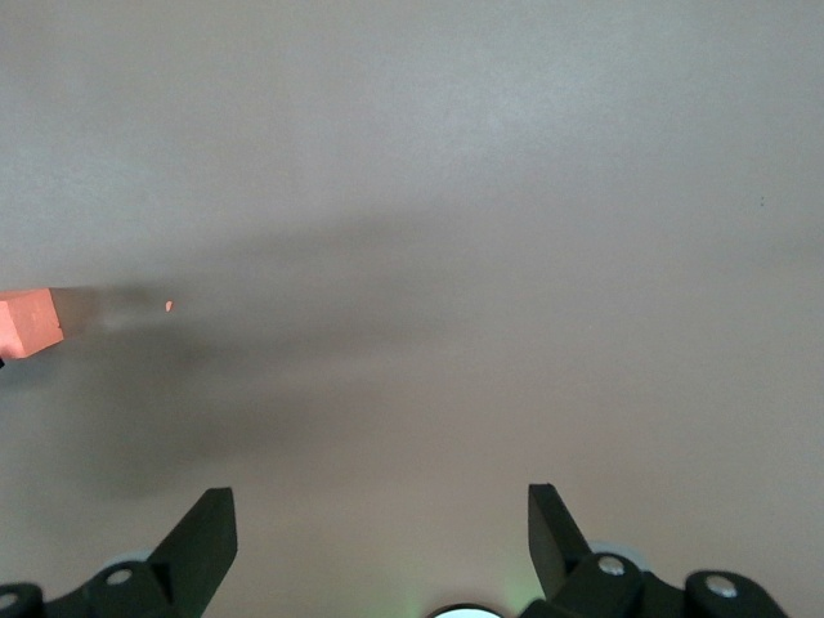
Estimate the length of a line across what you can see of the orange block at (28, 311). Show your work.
Real size ≈ 6.7 cm
Edge pixels: (27, 289), (32, 352)
Apparent size = √((32 − 27)² + (352 − 289)²) = 63 px
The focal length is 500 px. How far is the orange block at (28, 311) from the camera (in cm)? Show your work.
Depth = focal length × real size / apparent size = 500 × 6.7 / 63 = 53.2 cm
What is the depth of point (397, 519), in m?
0.640
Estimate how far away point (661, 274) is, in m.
0.540
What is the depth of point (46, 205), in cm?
52.7
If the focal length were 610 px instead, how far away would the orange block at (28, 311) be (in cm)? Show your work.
Depth = focal length × real size / apparent size = 610 × 6.7 / 63 = 64.9 cm
